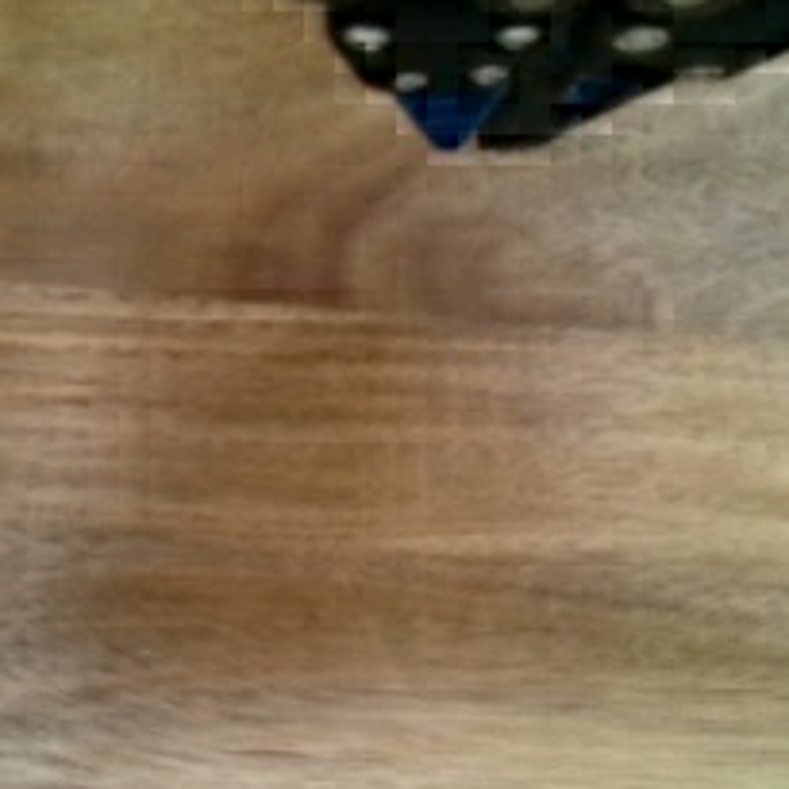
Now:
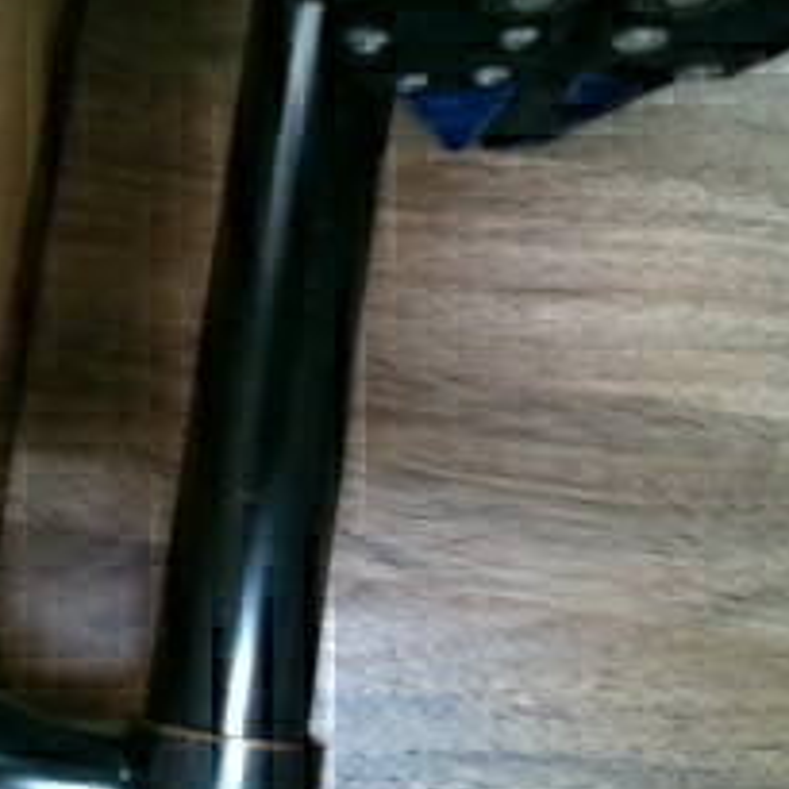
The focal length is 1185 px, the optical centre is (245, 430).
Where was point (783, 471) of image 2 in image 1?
[31, 579]
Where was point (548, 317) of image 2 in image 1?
out of view
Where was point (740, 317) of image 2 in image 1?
out of view
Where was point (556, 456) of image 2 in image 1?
out of view
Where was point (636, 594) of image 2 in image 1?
out of view
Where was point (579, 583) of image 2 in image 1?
out of view
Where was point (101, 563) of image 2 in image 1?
out of view
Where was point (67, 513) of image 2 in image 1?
out of view
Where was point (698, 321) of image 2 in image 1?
out of view
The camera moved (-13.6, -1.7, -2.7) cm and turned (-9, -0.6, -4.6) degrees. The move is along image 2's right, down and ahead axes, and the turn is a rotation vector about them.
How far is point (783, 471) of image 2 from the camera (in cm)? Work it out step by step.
Same point in image 1: (31, 579)
Lens distortion: small
Corrected for the turn = (31, 579) rotated by (9, 0.6, 4.6) degrees = (41, 375)
Disparity in x = 41 - 783 = -742 px
Pixels from centre = 41 - 245 = -204 px
Depth = (focal length * move right - pixels from centre * move ahead) / disparity = (1185 * (-13.6) - (-204) * (-2.7)) / (-742) = (-16116 - 550.8) / (-742) = -16666.8 / (-742) = 22.5 cm
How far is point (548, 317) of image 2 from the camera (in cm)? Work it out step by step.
Same point in image 1: out of view, so can't triangulate
Depth ≈ 22.9 cm
